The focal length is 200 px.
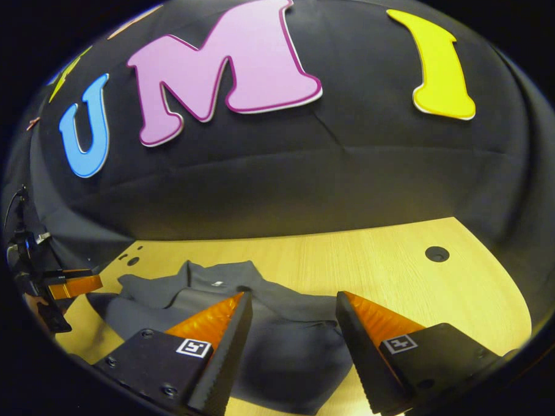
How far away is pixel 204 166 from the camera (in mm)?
358

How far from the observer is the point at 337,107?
10.34 inches

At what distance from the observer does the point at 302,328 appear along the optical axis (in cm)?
22.8

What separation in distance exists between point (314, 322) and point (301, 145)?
1.038ft

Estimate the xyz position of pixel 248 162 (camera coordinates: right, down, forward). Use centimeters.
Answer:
(-5.3, -9.3, 34.6)

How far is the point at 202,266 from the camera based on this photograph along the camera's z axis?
408 millimetres

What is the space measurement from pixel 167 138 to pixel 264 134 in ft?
0.633

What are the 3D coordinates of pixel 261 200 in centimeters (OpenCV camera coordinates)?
(-3.3, -1.9, 40.3)

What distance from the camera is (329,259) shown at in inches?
14.35

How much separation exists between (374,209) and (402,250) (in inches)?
4.58

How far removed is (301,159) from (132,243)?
0.734m

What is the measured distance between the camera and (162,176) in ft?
1.250

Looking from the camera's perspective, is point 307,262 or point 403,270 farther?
point 307,262

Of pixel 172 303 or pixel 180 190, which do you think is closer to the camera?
pixel 172 303

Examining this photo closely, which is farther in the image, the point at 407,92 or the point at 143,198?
the point at 143,198

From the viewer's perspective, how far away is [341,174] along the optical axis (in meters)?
0.342

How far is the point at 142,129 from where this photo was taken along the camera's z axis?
11.97 inches

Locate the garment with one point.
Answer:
[274,336]
